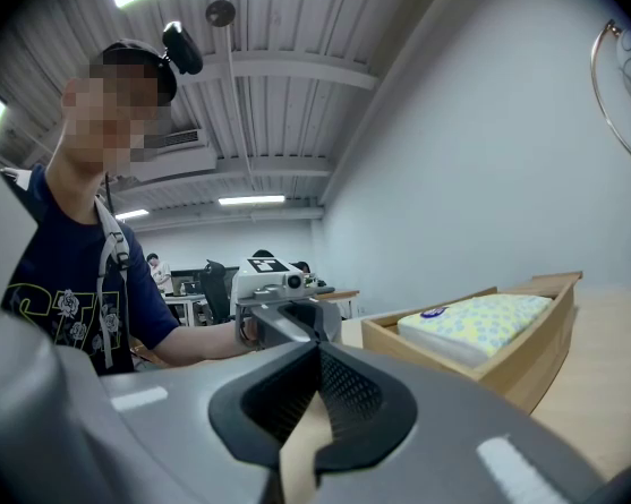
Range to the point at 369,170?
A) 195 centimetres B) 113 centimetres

A)

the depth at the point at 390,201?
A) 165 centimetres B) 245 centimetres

A)

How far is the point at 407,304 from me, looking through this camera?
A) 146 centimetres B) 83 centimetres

A)

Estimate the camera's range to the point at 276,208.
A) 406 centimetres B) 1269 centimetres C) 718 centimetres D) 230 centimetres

A)

